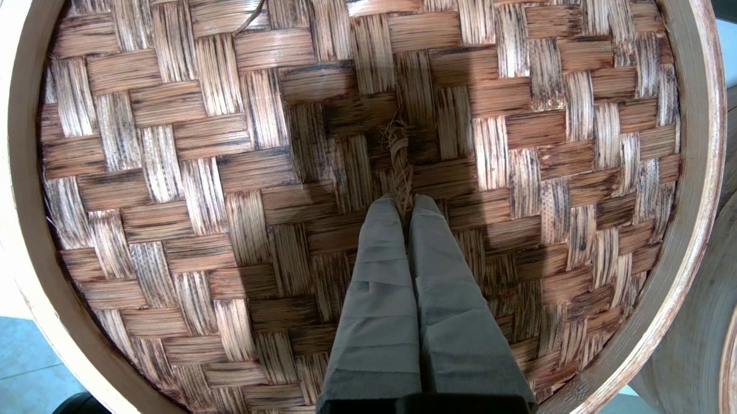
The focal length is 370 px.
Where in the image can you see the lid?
(190, 190)

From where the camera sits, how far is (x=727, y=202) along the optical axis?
0.173 metres
